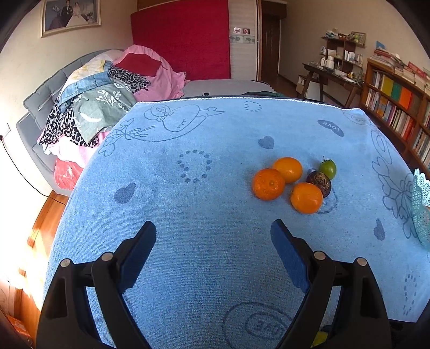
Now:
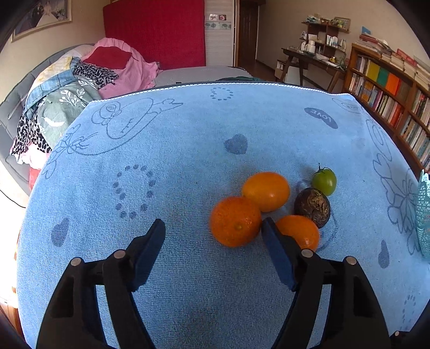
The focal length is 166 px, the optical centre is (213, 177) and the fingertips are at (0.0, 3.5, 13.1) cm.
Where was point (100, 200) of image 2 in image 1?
[166, 171]
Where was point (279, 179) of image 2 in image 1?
[296, 162]
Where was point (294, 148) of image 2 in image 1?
[307, 148]
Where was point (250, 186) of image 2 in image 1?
[277, 164]
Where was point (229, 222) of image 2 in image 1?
[266, 180]
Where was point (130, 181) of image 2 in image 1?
[191, 160]
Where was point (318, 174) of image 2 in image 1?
[322, 164]
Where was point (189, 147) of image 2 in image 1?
[233, 141]
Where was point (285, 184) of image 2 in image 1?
[300, 166]
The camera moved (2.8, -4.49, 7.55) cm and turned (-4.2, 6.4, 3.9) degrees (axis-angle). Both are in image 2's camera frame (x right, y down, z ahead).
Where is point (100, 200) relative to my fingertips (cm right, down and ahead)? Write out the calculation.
Same point in image 1: (166, 171)
Lens distortion: too large to triangulate
Depth ~ 14.6 cm
Right of the camera ~ -12.1 cm
Down from the camera ~ 2.5 cm
From the fingertips = (right, down, depth) - fingertips = (-12.1, 2.5, 14.6) - (0.0, 3.5, 13.1) = (-12.1, -1.0, 1.5) cm
Between the fingers? no
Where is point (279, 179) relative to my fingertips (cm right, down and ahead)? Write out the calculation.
Same point in image 1: (296, 162)
Lens distortion: too large to triangulate
Depth ~ 13.7 cm
Right of the camera ~ 5.8 cm
Down from the camera ~ 0.2 cm
From the fingertips = (right, down, depth) - fingertips = (5.8, 0.2, 13.7) - (0.0, 3.5, 13.1) = (5.8, -3.3, 0.6) cm
Between the fingers? no
